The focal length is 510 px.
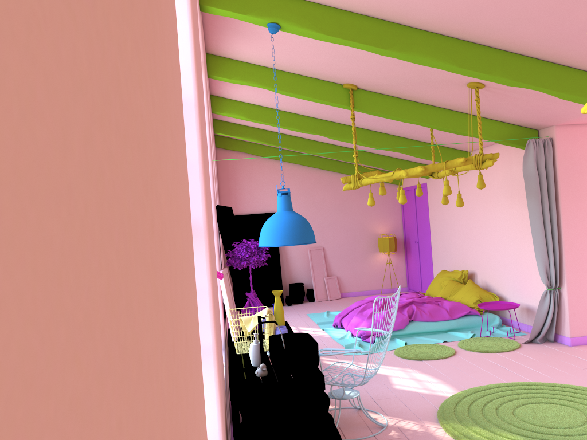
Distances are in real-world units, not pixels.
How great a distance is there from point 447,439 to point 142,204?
439cm

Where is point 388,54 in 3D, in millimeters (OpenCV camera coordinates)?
(889, -1601, 4736)

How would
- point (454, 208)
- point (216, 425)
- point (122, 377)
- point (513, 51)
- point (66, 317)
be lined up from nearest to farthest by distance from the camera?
point (66, 317) → point (122, 377) → point (216, 425) → point (513, 51) → point (454, 208)

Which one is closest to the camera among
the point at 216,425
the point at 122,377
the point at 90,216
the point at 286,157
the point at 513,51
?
the point at 90,216

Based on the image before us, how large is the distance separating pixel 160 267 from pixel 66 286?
0.33 meters

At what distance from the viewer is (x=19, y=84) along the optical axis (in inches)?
7.6

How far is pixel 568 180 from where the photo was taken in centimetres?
674

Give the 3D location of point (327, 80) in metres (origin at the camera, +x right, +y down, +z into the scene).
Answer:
(0.44, -1.89, 6.62)

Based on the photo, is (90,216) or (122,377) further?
(122,377)

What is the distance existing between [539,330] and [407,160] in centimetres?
484

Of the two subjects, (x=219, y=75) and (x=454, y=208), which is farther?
(x=454, y=208)

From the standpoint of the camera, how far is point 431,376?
591 cm

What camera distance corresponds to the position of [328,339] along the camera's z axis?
8.14m

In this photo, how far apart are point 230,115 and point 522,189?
4728mm

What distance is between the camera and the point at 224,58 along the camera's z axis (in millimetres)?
6470

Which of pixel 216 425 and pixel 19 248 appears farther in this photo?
pixel 216 425

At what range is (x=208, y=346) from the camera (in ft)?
7.83

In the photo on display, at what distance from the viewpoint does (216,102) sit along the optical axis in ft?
27.7

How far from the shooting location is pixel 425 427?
177 inches

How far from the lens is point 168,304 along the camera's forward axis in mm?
611

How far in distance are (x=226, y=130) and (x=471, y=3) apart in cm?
677

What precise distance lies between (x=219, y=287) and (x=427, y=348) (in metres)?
3.47

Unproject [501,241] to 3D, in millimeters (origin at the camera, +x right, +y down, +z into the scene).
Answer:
(3365, 252, 8209)
